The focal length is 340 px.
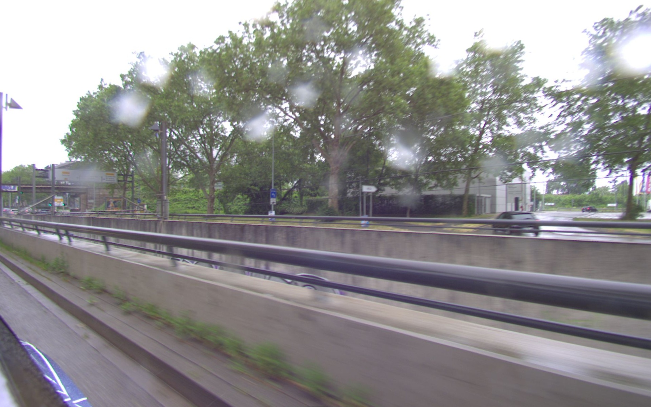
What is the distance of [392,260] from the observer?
35.2ft

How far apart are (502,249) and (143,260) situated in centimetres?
2245

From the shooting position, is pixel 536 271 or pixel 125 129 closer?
pixel 536 271

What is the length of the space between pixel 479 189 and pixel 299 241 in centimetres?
4016

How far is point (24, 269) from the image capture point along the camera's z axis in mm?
7586

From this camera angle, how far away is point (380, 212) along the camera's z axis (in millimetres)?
47319

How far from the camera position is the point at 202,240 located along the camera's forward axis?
18.2 meters

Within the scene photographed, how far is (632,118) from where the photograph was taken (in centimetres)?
2491

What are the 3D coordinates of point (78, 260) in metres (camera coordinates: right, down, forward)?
(-4.46, 1.04, 6.23)

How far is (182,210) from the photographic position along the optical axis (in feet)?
242

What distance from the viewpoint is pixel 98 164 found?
192ft

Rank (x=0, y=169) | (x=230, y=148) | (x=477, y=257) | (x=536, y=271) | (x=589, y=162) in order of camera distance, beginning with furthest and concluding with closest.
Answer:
(x=230, y=148), (x=589, y=162), (x=0, y=169), (x=477, y=257), (x=536, y=271)

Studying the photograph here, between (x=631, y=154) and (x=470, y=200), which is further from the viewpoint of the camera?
(x=470, y=200)

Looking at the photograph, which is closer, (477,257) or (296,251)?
(477,257)

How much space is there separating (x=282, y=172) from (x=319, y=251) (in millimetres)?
39543

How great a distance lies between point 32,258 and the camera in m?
8.72

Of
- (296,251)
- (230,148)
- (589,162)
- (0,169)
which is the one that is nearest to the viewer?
(296,251)

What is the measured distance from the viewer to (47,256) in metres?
7.90

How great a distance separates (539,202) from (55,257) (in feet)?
264

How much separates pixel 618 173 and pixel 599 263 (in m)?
31.1

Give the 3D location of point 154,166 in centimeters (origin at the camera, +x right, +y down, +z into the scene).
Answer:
(-2828, -587, 5757)

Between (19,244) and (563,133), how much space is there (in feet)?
116

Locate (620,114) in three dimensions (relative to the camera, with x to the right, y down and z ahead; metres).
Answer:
(22.58, -6.41, 25.44)
